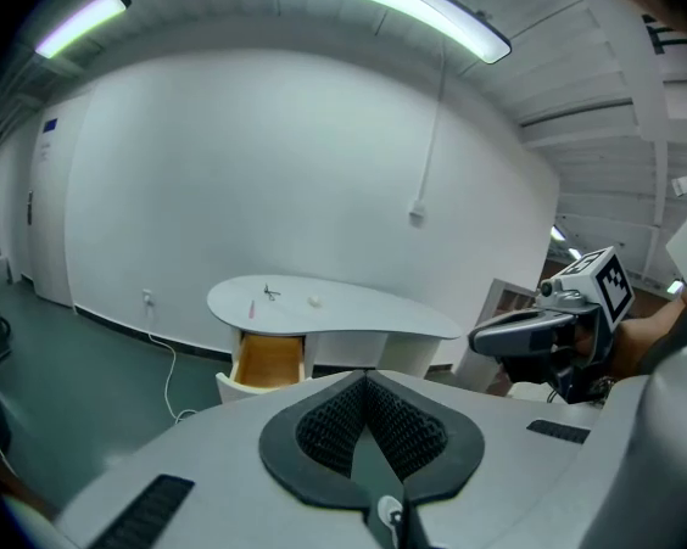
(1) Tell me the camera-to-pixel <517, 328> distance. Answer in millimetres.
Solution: Roughly 130 mm
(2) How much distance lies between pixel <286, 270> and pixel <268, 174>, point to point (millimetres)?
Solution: Roughly 576 mm
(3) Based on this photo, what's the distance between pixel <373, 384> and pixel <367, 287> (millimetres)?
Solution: Roughly 1134 mm
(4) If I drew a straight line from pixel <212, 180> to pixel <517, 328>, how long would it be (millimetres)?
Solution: Roughly 1372 mm
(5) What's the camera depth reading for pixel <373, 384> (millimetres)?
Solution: Roughly 93 mm
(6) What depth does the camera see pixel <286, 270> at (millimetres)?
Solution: Roughly 1116 mm
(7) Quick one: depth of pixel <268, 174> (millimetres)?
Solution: Roughly 964 mm
